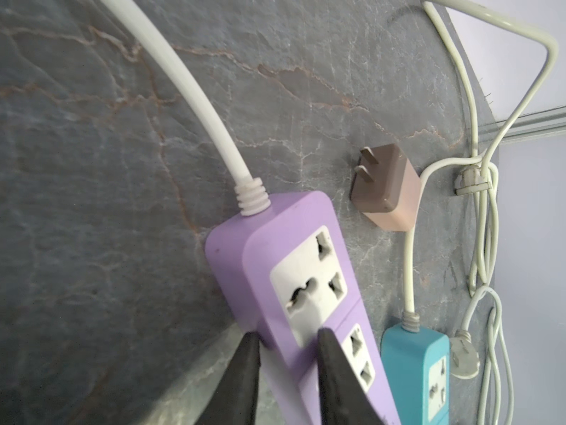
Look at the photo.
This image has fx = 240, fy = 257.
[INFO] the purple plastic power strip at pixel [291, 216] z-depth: 8.9 cm
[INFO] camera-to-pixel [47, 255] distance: 7.1 cm
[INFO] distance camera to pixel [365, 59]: 17.6 cm
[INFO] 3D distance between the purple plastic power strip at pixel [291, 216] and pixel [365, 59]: 15.0 cm
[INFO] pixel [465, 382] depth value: 31.3 cm
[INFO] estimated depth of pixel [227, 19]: 10.7 cm
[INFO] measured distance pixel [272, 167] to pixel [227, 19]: 6.5 cm
